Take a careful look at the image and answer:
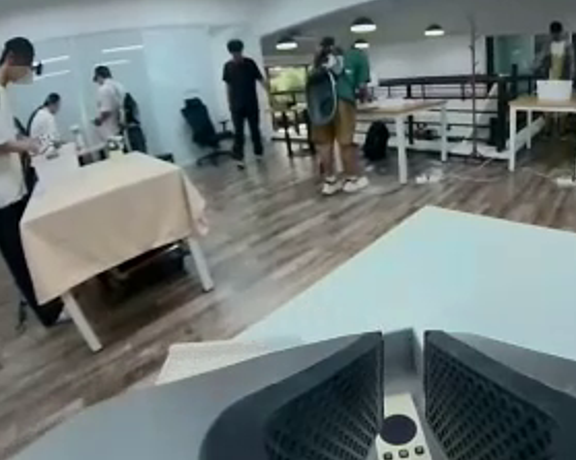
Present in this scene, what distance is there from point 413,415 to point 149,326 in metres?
1.783

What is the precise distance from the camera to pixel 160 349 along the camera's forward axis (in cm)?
160.3

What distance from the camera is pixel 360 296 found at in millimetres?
462

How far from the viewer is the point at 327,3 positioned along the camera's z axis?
13.115 ft

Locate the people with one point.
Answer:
(9,135)

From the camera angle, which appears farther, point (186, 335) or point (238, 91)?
point (238, 91)

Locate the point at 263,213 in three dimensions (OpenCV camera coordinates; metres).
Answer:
(-0.224, -0.146, 2.935)

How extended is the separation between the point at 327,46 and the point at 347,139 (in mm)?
836

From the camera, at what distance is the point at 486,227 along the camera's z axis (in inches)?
20.64

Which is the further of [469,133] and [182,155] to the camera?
[182,155]

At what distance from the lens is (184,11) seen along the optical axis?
15.656ft

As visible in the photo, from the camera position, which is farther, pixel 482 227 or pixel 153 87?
pixel 153 87

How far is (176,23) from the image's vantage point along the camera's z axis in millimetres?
4801

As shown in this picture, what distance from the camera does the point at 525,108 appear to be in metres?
2.120

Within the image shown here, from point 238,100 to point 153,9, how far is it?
227.6cm

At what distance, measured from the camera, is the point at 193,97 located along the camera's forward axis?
5.394 meters

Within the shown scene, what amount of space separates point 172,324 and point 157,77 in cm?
459.5

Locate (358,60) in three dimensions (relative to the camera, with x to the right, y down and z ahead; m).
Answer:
(0.529, -1.463, 2.423)
